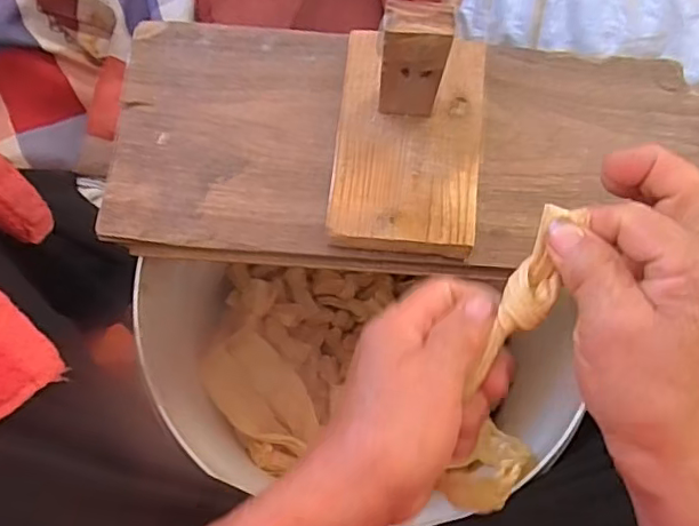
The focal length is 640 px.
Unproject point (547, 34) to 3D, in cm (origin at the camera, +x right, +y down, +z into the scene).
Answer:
(19.5, -22.4, 63.1)

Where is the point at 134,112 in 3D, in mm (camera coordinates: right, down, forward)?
(-137, -95, 415)

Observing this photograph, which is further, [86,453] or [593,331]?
[86,453]

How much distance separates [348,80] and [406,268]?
4.88 inches

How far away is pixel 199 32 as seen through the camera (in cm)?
44.5

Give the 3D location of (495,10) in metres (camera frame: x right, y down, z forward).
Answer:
(0.152, -0.262, 0.671)

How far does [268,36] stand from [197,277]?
0.646 ft

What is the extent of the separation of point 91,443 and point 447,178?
0.251m

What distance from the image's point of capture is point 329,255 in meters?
0.400

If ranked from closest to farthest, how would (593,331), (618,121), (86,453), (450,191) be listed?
1. (593,331)
2. (86,453)
3. (450,191)
4. (618,121)

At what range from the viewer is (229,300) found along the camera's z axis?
22.60 inches

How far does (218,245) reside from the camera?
394 millimetres

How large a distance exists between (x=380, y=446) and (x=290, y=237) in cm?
18.3

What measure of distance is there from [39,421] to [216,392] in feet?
0.544

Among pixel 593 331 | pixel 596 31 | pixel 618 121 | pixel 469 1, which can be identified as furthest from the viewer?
pixel 469 1

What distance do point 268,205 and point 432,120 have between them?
0.115 metres

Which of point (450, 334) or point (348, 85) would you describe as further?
point (348, 85)

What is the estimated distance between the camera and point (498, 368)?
29.7cm

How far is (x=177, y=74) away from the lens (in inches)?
16.91

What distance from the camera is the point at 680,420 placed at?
23.9 cm

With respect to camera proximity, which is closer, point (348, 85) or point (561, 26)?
point (348, 85)

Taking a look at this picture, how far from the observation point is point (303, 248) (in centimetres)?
39.8

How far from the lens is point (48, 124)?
2.175 feet
